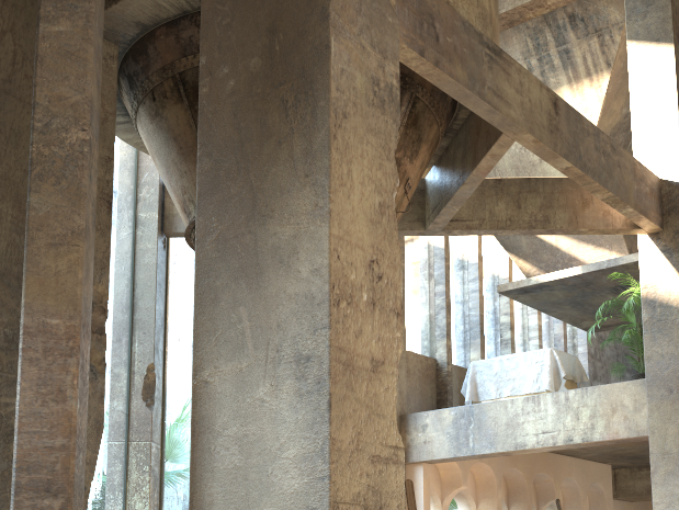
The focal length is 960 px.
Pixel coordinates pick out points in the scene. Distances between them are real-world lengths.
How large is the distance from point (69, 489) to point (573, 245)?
1095 centimetres

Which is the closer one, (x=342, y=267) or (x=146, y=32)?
(x=342, y=267)

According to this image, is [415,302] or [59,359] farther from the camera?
[415,302]

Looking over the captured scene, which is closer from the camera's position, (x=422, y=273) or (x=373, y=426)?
(x=373, y=426)

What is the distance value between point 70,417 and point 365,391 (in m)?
1.66

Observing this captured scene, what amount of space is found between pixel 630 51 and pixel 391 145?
24.9 ft

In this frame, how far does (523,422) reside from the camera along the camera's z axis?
1239 cm

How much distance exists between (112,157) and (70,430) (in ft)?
12.8

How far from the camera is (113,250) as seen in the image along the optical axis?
46230 mm

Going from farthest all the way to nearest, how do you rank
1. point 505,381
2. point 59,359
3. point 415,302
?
point 415,302
point 505,381
point 59,359

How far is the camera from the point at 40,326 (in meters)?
5.60

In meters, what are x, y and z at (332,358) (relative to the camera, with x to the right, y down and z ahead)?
(-0.04, 0.53, 5.03)

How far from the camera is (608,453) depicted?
16.4m

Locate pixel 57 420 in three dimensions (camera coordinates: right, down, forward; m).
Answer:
(-1.56, 0.92, 5.43)

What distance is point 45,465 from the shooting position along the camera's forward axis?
17.5 ft

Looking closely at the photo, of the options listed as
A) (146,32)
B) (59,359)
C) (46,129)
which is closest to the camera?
(59,359)

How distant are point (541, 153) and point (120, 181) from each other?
30828 mm

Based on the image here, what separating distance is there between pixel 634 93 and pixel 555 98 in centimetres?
289

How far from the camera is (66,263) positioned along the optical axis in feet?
18.8

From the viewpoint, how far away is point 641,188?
11.1 meters

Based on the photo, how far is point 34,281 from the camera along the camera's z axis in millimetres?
5685

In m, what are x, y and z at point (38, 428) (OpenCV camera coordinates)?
(-1.66, 0.96, 5.40)

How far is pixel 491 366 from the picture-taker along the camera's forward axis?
13728 mm
